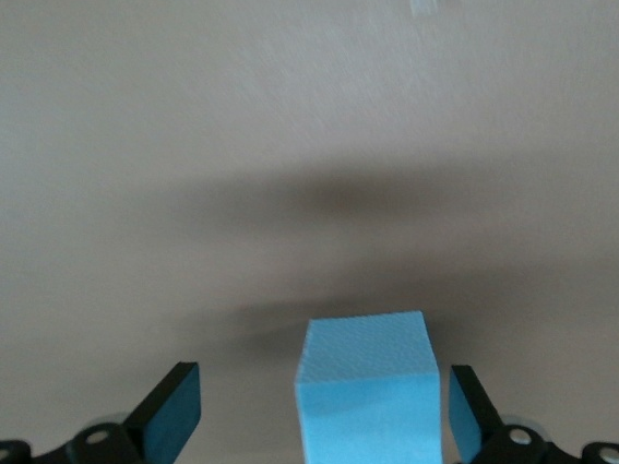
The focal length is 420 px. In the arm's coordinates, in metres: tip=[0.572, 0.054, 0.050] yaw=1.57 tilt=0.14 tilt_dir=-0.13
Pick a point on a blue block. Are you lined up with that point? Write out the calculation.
Blue block: pixel (367, 378)
Where the gripper would land: (335, 305)
Offset right in the image: about 0.016 m
Offset up in the image: about -0.004 m
Image right, in the arm's axes = (cos(yaw), sin(yaw)) = (cos(1.57), sin(1.57)) = (0.001, 1.000)
Image up, in the arm's axes = (-sin(yaw), cos(yaw)) = (-1.000, 0.001)
Move = offset right * image right + offset up * image up = 0.016 * (0.001, 1.000) + (-0.004) * (-1.000, 0.001) = (0.004, 0.016) m
Goal = tip + move = (0.572, 0.054) + (0.004, 0.016) = (0.576, 0.070) m
Length of the move = sqrt(0.004^2 + 0.016^2) = 0.016 m
Lined up (within 0.02 m)? 0.016 < 0.02, so yes
